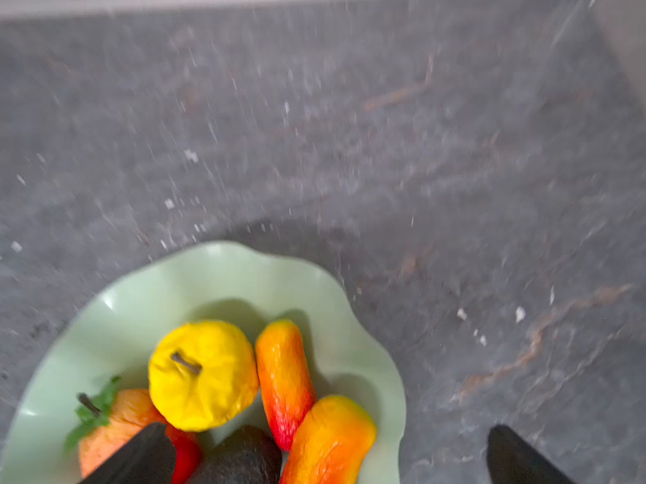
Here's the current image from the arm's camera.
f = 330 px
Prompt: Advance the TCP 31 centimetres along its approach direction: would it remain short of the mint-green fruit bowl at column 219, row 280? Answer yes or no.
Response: no

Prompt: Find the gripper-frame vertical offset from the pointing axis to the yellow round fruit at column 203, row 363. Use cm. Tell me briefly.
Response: It's 5.7 centimetres down.

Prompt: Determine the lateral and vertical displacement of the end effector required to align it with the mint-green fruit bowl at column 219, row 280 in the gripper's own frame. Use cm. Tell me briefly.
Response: It's 8.7 centimetres to the left and 3.1 centimetres down.

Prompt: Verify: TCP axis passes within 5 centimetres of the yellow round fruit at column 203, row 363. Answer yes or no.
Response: no

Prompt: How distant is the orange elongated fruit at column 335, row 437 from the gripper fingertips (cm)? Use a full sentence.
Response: The orange elongated fruit at column 335, row 437 is 9.5 centimetres away.

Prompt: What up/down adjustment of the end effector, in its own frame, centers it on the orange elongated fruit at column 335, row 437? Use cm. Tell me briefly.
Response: You'd move 7.7 centimetres down.

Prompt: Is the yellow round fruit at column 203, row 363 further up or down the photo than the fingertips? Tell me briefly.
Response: The yellow round fruit at column 203, row 363 is further up in the photo.

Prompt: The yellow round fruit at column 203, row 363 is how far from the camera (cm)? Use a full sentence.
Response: The camera is 19.9 centimetres from the yellow round fruit at column 203, row 363.

